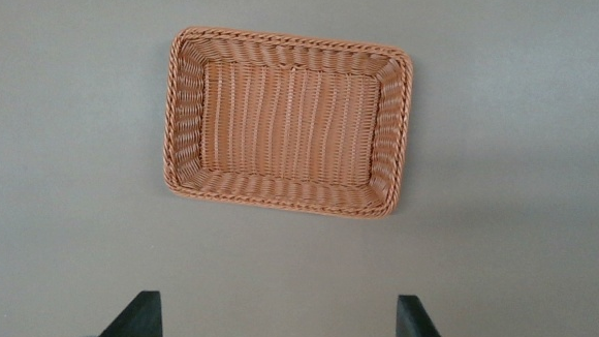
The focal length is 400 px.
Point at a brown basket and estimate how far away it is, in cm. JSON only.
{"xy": [288, 122], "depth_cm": 62.4}
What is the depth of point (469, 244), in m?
0.637
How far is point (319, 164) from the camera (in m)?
0.629
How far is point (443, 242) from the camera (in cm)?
63.8
